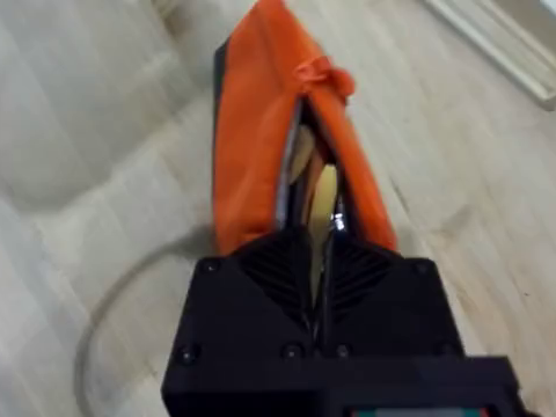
Q1. Check whether the distance from the camera to the yellowish pen at (326,195) is below 38 cm.
A1. yes

Q2. Camera-to-bag at (250,151) range? I need it in centimeters.
A2. ~23.6 cm

Q3. Estimate the distance between the camera and pixel (452,92). I need it in centimeters.
A3. ~31.7 cm

Q4. Where along the depth axis is pixel (546,108), counting from the camera? I need it in centimeters.
A4. ~31.8 cm

Q5. Give me the depth of pixel (121,239). I need it in centimeters.
A5. ~29.5 cm

Q6. Find the distance between pixel (306,150) and pixel (452,92). I need it in centimeters.
A6. ~16.8 cm

Q7. Could you figure out which of pixel (306,150) and pixel (152,375) is farther away?
A7. pixel (152,375)

Q8. Depth estimate for pixel (29,331), please. I need it in centimeters.
A8. ~28.9 cm

